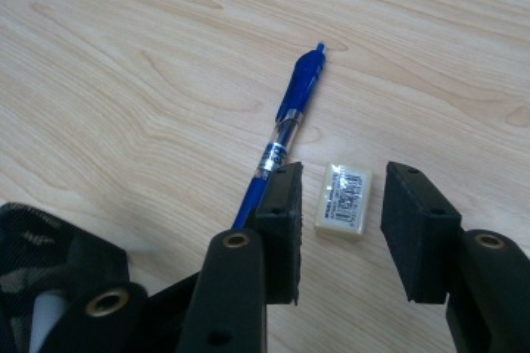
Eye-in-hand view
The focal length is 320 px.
more distant of the blue pen / the small cream-coloured eraser: the blue pen
gripper opening for the small cream-coloured eraser: 0.021 meters
direct distance the small cream-coloured eraser at x=345, y=187–the blue pen at x=308, y=66: 0.079 meters
the small cream-coloured eraser overall length: 0.033 meters
